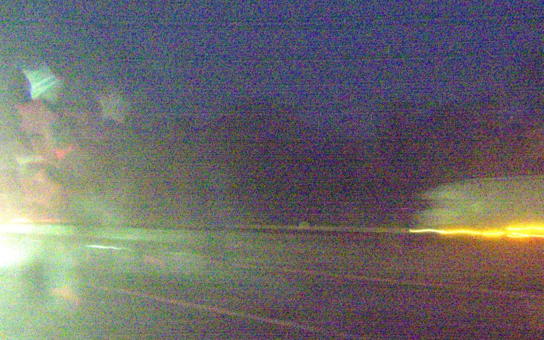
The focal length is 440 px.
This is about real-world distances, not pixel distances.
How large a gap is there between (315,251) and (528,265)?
4502 millimetres

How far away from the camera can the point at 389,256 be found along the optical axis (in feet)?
32.4

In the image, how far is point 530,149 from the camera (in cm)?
2645

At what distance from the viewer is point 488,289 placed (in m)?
7.97

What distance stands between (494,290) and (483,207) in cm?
2182

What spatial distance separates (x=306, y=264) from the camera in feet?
35.9

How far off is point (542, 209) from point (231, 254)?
2118 cm

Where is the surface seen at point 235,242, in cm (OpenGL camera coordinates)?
(-107, -203, -1263)

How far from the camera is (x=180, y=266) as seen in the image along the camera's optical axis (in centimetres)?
1083

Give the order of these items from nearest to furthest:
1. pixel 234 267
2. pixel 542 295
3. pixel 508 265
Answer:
pixel 542 295, pixel 508 265, pixel 234 267

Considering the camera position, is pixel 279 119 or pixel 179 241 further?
pixel 279 119

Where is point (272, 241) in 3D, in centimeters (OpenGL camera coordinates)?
(0, -188, -1190)

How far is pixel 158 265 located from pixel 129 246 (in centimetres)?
486

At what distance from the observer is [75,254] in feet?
47.2

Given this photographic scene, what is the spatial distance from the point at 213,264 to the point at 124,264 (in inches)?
95.6

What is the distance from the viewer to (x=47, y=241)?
1908 centimetres

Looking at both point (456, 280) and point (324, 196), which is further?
point (324, 196)

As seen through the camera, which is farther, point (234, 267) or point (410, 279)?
point (234, 267)

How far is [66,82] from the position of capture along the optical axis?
4.64ft

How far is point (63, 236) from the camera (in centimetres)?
1848

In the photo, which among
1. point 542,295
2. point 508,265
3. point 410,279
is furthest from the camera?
point 410,279

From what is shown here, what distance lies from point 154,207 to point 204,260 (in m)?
54.7

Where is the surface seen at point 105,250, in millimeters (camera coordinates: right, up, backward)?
(-6033, -2831, -15556)
